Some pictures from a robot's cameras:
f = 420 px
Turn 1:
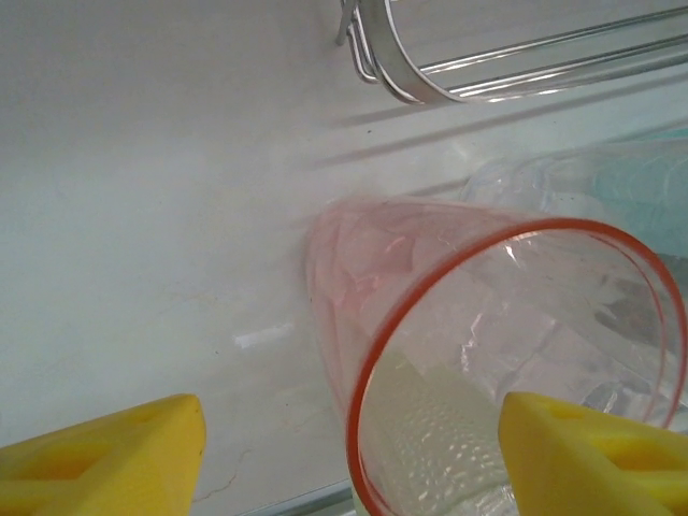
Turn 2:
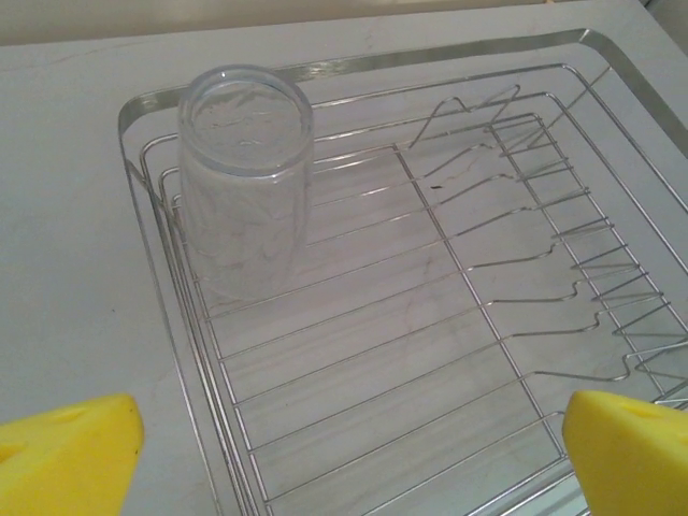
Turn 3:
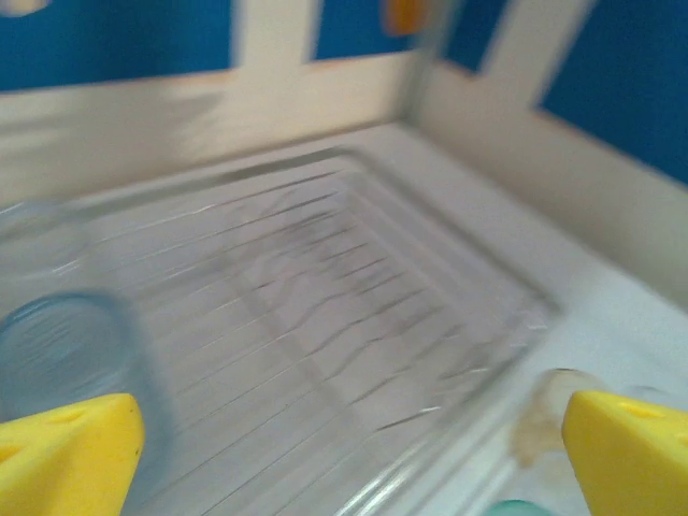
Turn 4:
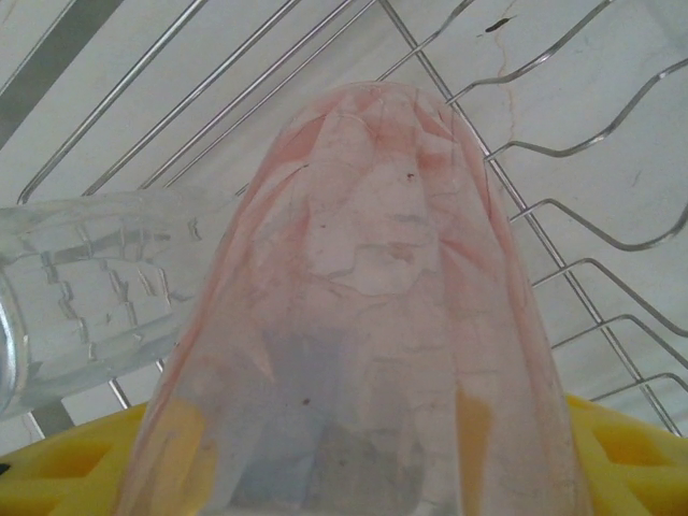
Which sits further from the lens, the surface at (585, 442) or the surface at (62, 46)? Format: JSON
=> {"estimate": "surface at (62, 46)"}
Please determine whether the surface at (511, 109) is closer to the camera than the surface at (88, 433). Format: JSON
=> {"estimate": false}
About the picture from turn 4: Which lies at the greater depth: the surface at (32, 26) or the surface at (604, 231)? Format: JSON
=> {"estimate": "surface at (32, 26)"}
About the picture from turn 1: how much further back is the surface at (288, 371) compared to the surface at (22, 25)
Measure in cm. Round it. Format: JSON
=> {"estimate_cm": 7}
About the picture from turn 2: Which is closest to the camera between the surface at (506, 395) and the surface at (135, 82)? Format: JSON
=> {"estimate": "surface at (506, 395)"}
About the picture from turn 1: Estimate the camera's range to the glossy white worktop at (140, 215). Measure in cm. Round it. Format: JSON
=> {"estimate_cm": 19}
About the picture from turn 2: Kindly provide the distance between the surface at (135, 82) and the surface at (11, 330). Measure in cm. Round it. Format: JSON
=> {"estimate_cm": 23}
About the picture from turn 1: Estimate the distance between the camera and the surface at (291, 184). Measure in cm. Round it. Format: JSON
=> {"estimate_cm": 20}
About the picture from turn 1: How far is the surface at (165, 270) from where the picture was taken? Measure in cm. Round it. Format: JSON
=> {"estimate_cm": 20}
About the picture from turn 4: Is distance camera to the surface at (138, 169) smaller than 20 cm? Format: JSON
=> {"estimate": false}
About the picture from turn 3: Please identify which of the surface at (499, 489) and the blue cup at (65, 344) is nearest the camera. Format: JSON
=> {"estimate": "blue cup at (65, 344)"}
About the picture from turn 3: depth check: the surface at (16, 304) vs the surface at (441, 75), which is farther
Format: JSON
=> {"estimate": "surface at (441, 75)"}
